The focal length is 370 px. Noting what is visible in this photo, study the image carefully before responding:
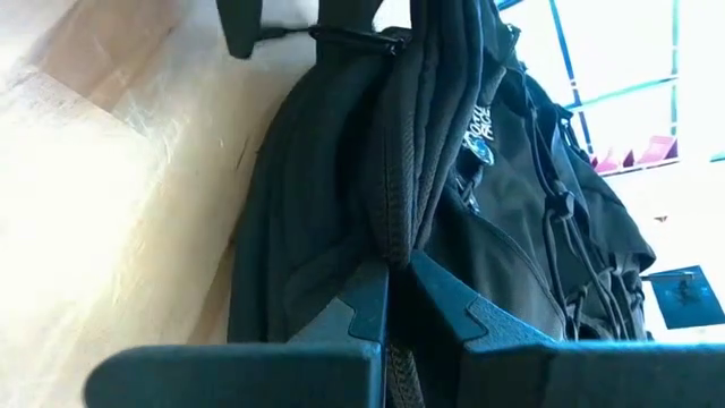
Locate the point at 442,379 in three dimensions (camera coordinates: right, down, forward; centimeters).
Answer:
(1.4, 3.2, 6.6)

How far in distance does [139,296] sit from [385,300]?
0.10 metres

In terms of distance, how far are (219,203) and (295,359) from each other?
0.458 feet

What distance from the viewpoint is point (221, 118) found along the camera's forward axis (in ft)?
0.56

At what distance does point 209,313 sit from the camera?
14.7 cm

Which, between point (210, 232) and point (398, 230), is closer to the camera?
point (398, 230)

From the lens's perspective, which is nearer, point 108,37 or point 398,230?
point 398,230

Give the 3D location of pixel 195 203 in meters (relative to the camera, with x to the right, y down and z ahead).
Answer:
(-0.070, -0.001, 0.151)

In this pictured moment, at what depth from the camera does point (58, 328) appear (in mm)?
108

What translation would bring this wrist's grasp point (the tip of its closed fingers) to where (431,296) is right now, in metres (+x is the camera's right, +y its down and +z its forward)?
(0.003, 0.000, -0.035)

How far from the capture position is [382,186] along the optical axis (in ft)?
0.34

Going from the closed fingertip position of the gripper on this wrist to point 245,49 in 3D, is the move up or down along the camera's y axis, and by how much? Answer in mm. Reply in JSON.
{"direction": "up", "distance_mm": 75}

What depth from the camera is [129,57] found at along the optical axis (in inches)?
5.50

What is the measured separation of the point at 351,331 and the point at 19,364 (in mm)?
104

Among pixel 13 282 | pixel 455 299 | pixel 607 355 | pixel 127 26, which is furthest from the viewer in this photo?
pixel 127 26

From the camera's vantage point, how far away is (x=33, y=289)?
105 millimetres

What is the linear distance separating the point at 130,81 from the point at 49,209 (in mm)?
56

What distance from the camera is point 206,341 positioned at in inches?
5.66

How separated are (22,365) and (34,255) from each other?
0.03 meters

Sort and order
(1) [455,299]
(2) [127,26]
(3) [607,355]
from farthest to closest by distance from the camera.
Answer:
(2) [127,26]
(1) [455,299]
(3) [607,355]

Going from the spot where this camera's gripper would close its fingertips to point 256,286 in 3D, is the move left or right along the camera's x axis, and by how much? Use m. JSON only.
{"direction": "left", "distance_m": 0.053}

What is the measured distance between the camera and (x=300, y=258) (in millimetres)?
126

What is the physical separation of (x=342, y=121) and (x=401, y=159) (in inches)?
1.57

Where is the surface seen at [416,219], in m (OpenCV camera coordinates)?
(0.014, 0.004, 0.103)

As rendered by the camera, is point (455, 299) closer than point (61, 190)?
Yes

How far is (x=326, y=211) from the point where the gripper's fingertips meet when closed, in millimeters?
33

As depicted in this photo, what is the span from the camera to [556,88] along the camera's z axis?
312.0cm
